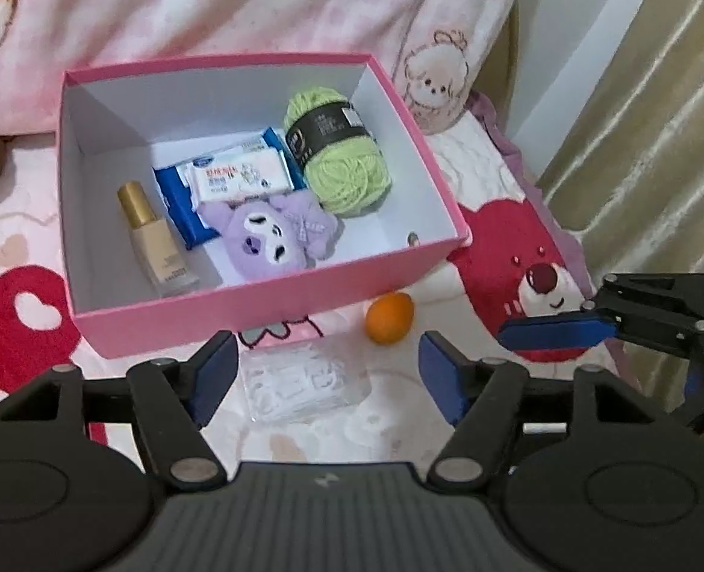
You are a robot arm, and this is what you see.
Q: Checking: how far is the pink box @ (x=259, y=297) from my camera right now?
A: 28.7 centimeters, roughly.
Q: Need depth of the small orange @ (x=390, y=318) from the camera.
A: About 37.5 centimeters.
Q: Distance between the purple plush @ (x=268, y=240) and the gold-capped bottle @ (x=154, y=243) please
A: 9.2 centimeters
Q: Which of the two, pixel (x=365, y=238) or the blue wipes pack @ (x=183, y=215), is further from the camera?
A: Pixel (x=365, y=238) sits farther back.
